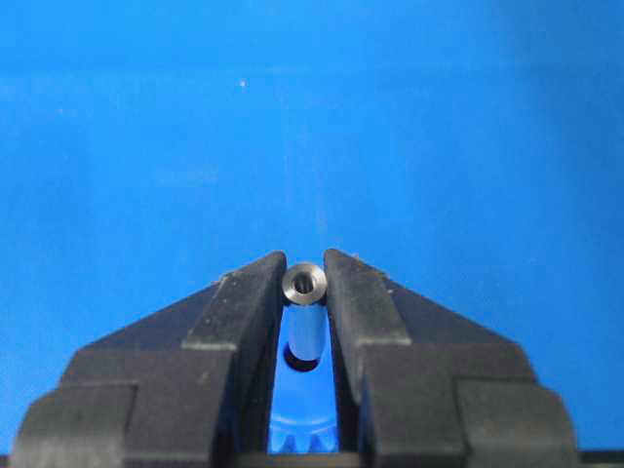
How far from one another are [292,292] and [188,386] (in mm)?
63

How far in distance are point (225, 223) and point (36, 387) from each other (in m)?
0.104

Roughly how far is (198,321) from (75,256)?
7.53 inches

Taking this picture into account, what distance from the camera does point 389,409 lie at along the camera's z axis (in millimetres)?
81

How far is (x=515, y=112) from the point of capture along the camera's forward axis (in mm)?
331

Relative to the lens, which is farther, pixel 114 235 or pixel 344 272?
pixel 114 235

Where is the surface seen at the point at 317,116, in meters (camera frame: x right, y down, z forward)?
(0.005, -0.064, 0.321)

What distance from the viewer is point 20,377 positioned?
0.253 meters

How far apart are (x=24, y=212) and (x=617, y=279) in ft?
0.894

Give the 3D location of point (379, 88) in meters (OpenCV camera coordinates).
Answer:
(0.038, -0.081, 0.332)

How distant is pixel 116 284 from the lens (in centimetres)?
27.3

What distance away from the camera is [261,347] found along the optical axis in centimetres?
11.9

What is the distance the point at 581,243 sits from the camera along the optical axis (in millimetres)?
300

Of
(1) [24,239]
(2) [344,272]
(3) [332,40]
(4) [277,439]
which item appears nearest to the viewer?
(2) [344,272]

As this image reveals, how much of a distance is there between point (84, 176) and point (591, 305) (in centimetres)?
24.0

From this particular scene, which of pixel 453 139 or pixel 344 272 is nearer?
pixel 344 272

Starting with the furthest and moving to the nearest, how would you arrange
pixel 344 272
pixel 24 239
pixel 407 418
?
pixel 24 239, pixel 344 272, pixel 407 418

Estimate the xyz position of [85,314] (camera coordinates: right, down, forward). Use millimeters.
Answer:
(-94, 30, 266)

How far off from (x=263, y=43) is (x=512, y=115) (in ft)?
0.449

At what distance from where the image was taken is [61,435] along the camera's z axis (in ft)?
0.256

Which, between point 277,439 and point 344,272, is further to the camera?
point 277,439

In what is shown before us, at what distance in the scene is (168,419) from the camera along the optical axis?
0.079 meters

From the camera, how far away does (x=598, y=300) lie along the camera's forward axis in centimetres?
28.7
